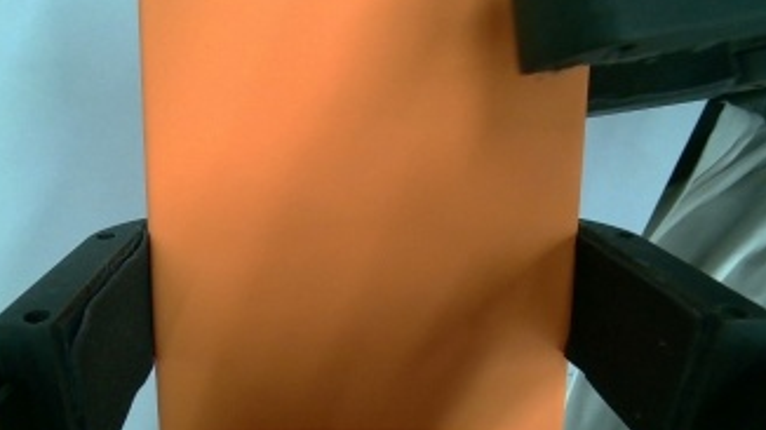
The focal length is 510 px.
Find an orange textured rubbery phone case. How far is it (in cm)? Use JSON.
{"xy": [363, 153], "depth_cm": 7.9}
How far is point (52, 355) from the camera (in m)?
0.06
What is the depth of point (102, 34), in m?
0.15
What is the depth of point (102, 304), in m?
0.07
